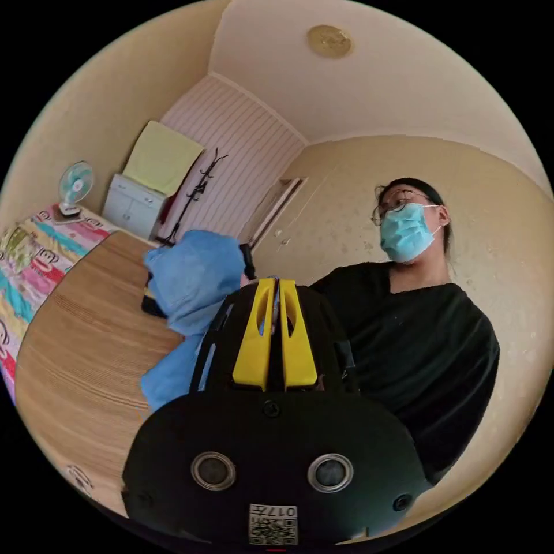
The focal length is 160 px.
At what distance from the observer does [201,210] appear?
2.498 meters

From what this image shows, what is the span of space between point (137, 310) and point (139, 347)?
24.1 centimetres

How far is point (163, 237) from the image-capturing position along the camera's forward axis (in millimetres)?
2351

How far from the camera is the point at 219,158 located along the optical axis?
7.042ft

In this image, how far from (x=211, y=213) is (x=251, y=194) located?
84.4 cm

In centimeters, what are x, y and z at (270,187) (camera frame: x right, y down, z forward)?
(-18.7, -193.0, 296.8)

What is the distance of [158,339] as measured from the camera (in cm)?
63.3

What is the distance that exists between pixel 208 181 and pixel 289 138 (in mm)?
1930

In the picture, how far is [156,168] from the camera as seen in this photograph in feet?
5.238

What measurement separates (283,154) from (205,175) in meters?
1.649

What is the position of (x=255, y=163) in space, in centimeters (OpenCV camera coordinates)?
(-45.8, -226.9, 256.3)

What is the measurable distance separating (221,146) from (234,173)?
56.3cm

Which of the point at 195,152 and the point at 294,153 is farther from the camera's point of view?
the point at 294,153

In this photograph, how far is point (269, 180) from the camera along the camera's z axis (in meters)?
2.884

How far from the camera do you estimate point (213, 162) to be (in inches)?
83.33

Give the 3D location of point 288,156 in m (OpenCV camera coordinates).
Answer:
(0.194, -2.634, 2.785)

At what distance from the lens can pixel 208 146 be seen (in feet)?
6.566

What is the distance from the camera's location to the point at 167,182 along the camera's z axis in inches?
70.94

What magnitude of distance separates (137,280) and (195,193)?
2.103 metres
